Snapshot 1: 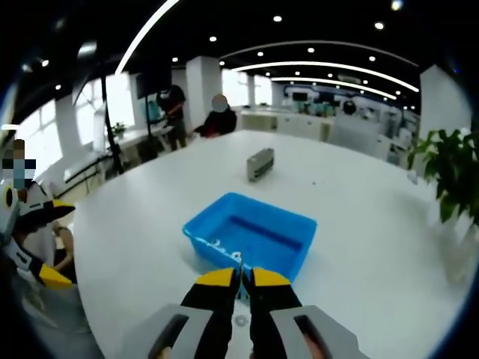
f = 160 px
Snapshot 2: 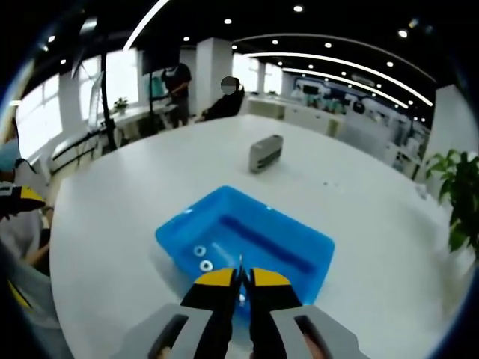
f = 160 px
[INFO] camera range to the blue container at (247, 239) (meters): 0.216
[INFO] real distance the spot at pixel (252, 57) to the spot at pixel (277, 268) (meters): 5.407
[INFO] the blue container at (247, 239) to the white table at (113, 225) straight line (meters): 0.237
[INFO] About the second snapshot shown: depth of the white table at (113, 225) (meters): 0.207
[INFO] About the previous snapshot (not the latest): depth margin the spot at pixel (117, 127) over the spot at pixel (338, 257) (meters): 1.676
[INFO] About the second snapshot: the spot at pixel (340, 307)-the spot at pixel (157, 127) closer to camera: spot at pixel (340, 307)
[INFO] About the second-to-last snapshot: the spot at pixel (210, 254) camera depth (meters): 0.208
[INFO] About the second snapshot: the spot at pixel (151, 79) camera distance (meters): 1.037
